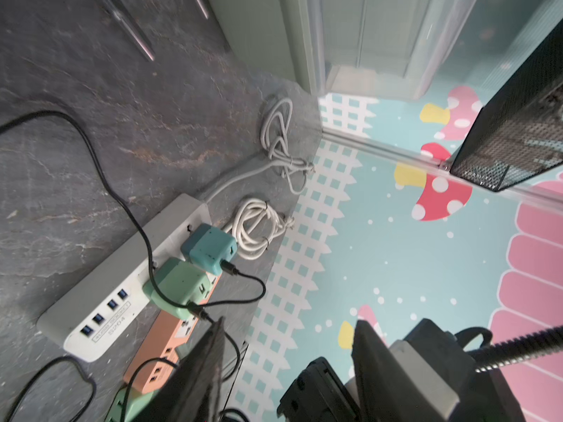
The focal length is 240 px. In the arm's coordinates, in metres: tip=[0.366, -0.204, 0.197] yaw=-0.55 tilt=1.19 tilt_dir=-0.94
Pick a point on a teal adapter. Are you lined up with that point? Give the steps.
Teal adapter: pixel (208, 248)
Spot straight below the gripper: (16, 201)
Error right in the image ≈ 0.068 m
Error up in the image ≈ -0.111 m
Image right, in the arm's axes = (cos(yaw), sin(yaw)) = (cos(-0.55), sin(-0.55)) = (0.853, -0.523)
Image up, in the arm's axes = (-sin(yaw), cos(yaw)) = (0.523, 0.853)
Move = error right × image right + error up × image up = 0.068 × (0.853, -0.523) + (-0.111) × (0.523, 0.853) = (0.000, -0.130) m
Target = tip + move = (0.366, -0.204) + (0.000, -0.130) = (0.366, -0.334) m
Length of the move = √(0.000² + (-0.130)²) = 0.130 m
Lined up (within 0.02 m)? 0.130 ≥ 0.02, so no
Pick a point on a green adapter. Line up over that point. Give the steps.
Green adapter: pixel (175, 285)
Spot straight below the gripper: (16, 201)
Error right in the image ≈ 0.022 m
Error up in the image ≈ -0.105 m
Image right, in the arm's axes = (cos(yaw), sin(yaw)) = (cos(-0.55), sin(-0.55)) = (0.853, -0.523)
Image up, in the arm's axes = (-sin(yaw), cos(yaw)) = (0.523, 0.853)
Move = error right × image right + error up × image up = 0.022 × (0.853, -0.523) + (-0.105) × (0.523, 0.853) = (-0.036, -0.101) m
Target = tip + move = (0.366, -0.204) + (-0.036, -0.101) = (0.330, -0.305) m
Length of the move = √((-0.036)² + (-0.101)²) = 0.107 m
Lined up before the move (within 0.02 m)? 0.107 ≥ 0.02, so no
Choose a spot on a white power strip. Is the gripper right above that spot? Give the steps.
White power strip: pixel (112, 303)
Spot straight below the gripper: (16, 201)
Error right in the image ≈ -0.014 m (measured in the arm's xy plane; from this camera angle, the point appears right of the landing spot)
Error up in the image ≈ -0.093 m
Image right, in the arm's axes = (cos(yaw), sin(yaw)) = (cos(-0.55), sin(-0.55)) = (0.853, -0.523)
Image up, in the arm's axes = (-sin(yaw), cos(yaw)) = (0.523, 0.853)
Move = error right × image right + error up × image up = -0.014 × (0.853, -0.523) + (-0.093) × (0.523, 0.853) = (-0.061, -0.072) m
Target = tip + move = (0.366, -0.204) + (-0.061, -0.072) = (0.305, -0.276) m
Length of the move = √((-0.061)² + (-0.072)²) = 0.094 m
Lined up (within 0.02 m)? 0.094 ≥ 0.02, so no
